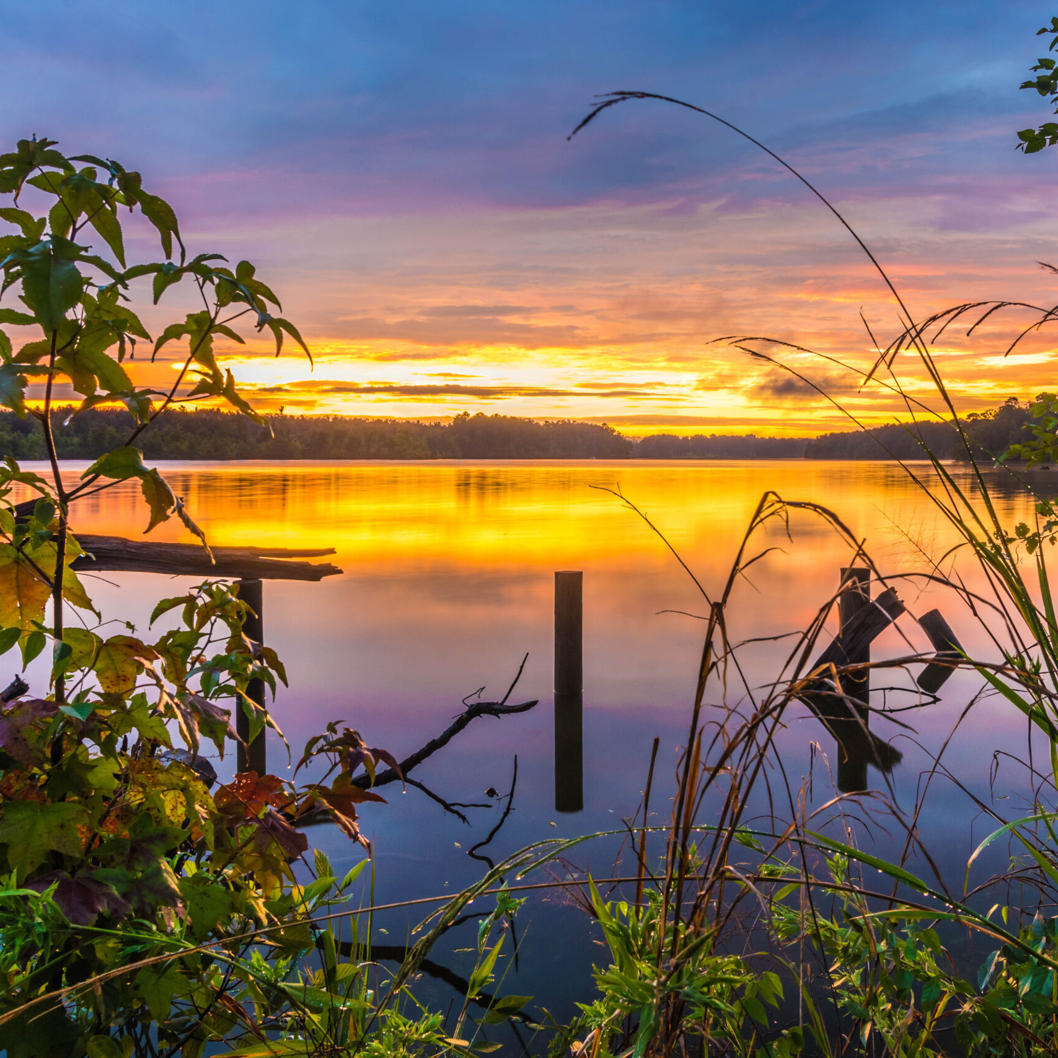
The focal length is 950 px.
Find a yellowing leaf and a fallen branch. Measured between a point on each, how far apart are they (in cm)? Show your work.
Yellowing leaf: at (11, 584), depth ≈ 119.5 cm
Fallen branch: at (449, 735), depth ≈ 336.1 cm
Difference in the image plane ≈ 66.1 cm
Depth difference = 336.1 − 119.5 = 216.6 cm
Total distance = √(difference in the image plane² + depth difference²) = √(66.1² + 216.6²) = 226.5 cm
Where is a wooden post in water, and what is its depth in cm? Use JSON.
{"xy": [568, 690], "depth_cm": 403.9}
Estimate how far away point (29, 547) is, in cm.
122.0
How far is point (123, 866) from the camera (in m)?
1.143
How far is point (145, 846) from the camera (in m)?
1.155
